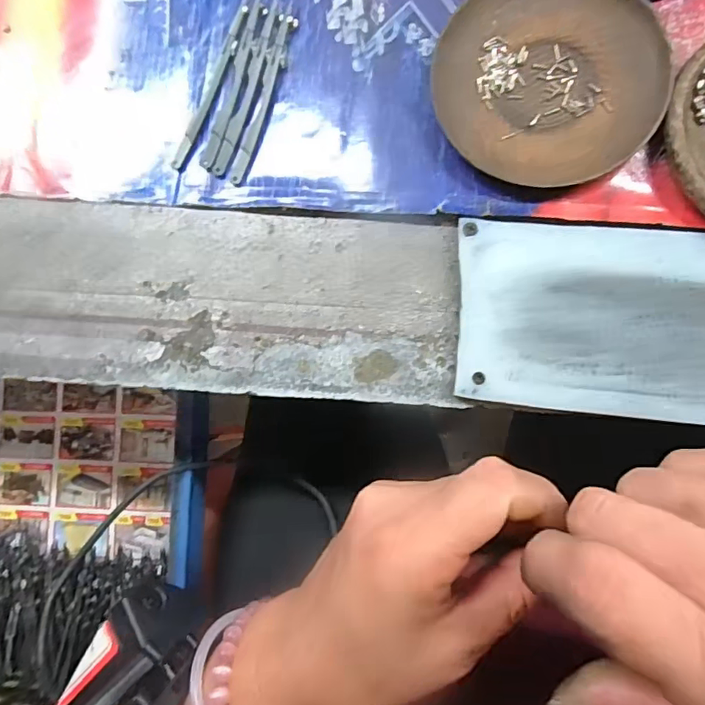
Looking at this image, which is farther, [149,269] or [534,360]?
[149,269]

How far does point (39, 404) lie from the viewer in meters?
0.499

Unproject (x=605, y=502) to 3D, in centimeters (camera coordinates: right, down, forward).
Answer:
(7.8, 4.6, 15.5)

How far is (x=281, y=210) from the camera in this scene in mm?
284

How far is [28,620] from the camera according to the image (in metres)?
0.472

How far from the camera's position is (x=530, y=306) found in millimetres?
254

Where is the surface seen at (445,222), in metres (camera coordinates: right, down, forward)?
(0.050, -0.069, 0.268)

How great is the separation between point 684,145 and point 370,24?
0.578 ft

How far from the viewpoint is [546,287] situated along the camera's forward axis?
254 millimetres

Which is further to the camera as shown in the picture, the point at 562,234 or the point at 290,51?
the point at 290,51

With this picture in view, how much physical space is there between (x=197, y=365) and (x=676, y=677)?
24.3cm

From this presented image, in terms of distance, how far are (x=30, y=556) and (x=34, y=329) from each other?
0.931 feet

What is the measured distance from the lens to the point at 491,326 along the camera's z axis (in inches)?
10.07

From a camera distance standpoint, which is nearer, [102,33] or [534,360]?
[534,360]

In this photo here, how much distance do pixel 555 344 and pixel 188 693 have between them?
0.226m

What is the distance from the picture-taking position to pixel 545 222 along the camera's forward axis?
0.839ft

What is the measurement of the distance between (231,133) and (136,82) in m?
0.071

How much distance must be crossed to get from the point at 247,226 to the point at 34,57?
0.571 ft

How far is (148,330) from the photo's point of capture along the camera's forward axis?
0.292 m

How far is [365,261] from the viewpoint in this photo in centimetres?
27.5

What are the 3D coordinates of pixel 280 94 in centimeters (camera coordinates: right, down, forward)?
(-4.0, -14.5, 28.4)
